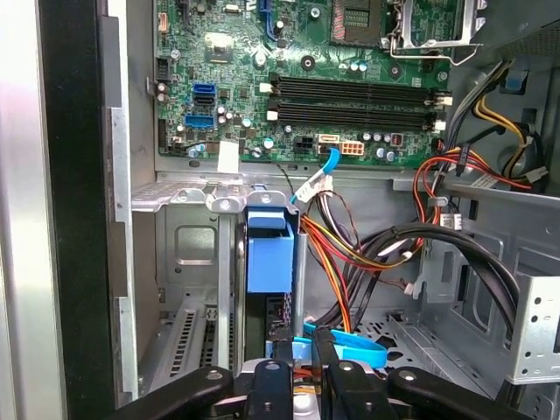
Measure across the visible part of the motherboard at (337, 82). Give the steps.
Real size ≈ 25.2 cm
Endpoints: (155, 80), (446, 84)
Apparent size = √((446 - 155)² + (84 - 80)²) = 291 px
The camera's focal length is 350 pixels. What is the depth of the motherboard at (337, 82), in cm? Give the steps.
Depth = focal length · real size / apparent size = 350 · 25.2 / 291 = 30.3 cm
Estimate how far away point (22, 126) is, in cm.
12.5
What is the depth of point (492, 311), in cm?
25.0
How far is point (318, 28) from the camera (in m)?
0.290
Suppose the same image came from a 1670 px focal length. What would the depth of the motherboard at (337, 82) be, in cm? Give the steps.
Depth = focal length · real size / apparent size = 1670 · 25.2 / 291 = 144.6 cm
